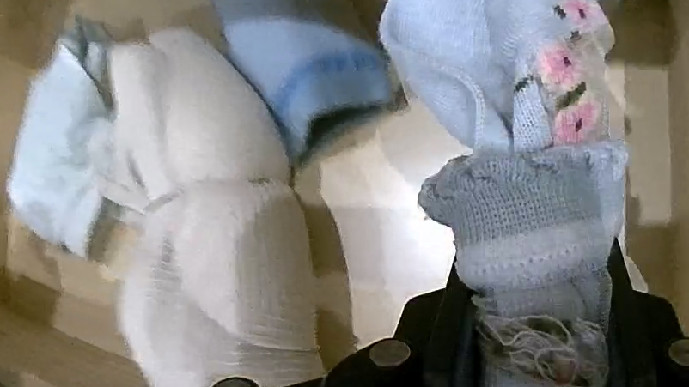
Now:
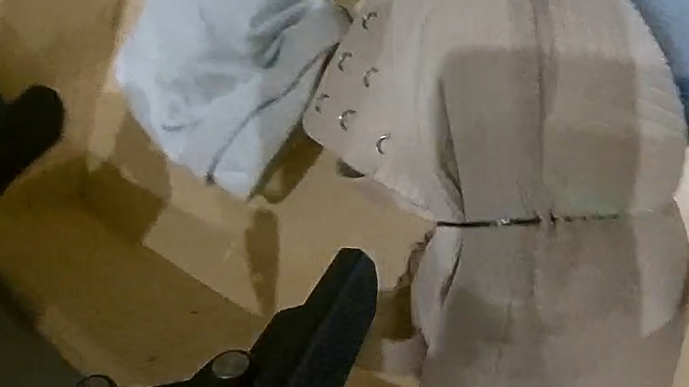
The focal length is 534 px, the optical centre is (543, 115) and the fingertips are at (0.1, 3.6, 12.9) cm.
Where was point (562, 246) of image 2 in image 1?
[185, 205]
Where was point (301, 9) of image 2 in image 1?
[92, 125]
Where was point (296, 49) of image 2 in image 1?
[94, 151]
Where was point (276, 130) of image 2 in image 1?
[92, 202]
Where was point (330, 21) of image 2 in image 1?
[105, 128]
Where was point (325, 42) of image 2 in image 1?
[113, 143]
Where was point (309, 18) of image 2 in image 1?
[97, 130]
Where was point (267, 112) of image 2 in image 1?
[86, 194]
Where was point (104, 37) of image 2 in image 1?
[3, 186]
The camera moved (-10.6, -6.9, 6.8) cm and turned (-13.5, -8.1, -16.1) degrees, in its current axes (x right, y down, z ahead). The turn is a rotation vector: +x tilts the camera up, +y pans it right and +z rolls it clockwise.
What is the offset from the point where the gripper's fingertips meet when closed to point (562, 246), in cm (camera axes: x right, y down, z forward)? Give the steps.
In image 1: (185, 205)
Lens distortion: too large to triangulate
Estimated depth ≈ 10.4 cm
Right of the camera = (x - centre x) × depth / focal length = (562 - 543) × 10.4 / 534 = 0.4 cm
Down from the camera = (y - centre y) × depth / focal length = (246 - 115) × 10.4 / 534 = 2.6 cm
Offset = (right, down, depth) - fingertips = (0.4, 2.6, 10.4) - (0.1, 3.6, 12.9) = (0.3, -1.0, -2.5) cm
If I closed now, would that point be between the fingertips? maybe
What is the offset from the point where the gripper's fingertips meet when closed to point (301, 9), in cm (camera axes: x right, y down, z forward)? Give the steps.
In image 1: (92, 125)
Lens distortion: too large to triangulate
Estimated depth ≈ 14.3 cm
Right of the camera ≈ -7.1 cm
Down from the camera ≈ -3.1 cm
Offset = (right, down, depth) - fingertips = (-7.1, -3.1, 14.3) - (0.1, 3.6, 12.9) = (-7.2, -6.7, 1.4) cm
If I closed now, would that point be between the fingertips? no
